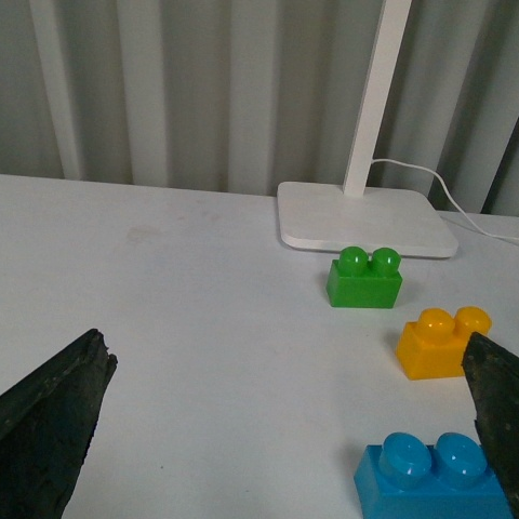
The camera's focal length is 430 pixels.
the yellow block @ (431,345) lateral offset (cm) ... right: 14.0
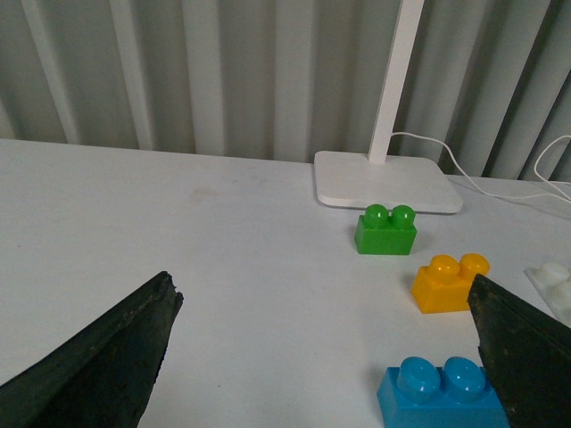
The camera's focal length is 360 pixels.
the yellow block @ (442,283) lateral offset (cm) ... right: 14.1
